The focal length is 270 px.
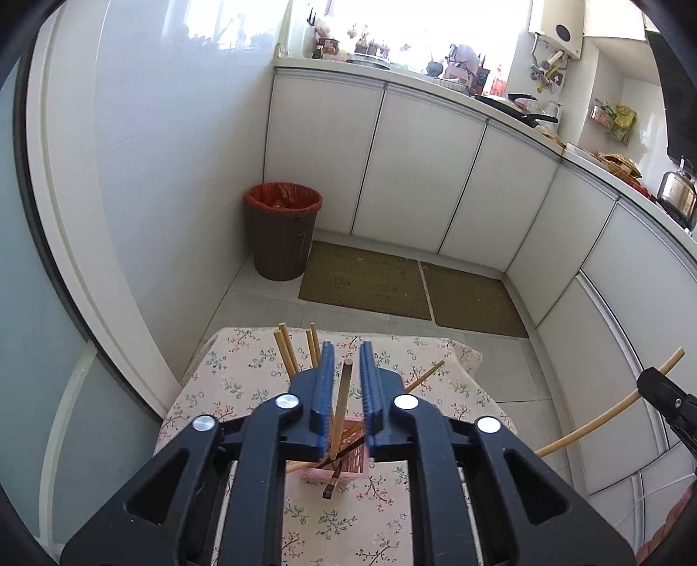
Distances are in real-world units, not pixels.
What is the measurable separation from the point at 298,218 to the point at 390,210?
1.392 ft

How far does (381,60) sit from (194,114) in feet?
3.615

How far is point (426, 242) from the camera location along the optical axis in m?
1.153

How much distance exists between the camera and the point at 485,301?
44.37 inches

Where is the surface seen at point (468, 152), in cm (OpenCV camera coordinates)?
(45.6, -50.8, 86.3)

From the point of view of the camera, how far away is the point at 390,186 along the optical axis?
0.991 meters

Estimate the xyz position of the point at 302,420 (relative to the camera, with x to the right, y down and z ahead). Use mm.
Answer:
(-14, 41, 73)

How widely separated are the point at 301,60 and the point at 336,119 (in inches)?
10.41

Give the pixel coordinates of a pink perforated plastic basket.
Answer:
[349,468]

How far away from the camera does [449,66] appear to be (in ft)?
3.334

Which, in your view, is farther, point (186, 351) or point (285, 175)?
point (285, 175)

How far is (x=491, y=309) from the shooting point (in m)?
1.093

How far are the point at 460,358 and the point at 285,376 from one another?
39.0 centimetres

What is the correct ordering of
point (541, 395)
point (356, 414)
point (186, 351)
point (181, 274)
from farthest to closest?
1. point (541, 395)
2. point (186, 351)
3. point (181, 274)
4. point (356, 414)

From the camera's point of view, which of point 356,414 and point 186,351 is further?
point 186,351

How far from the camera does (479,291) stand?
1178 millimetres

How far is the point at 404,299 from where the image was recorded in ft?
3.382

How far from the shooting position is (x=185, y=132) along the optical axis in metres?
0.407
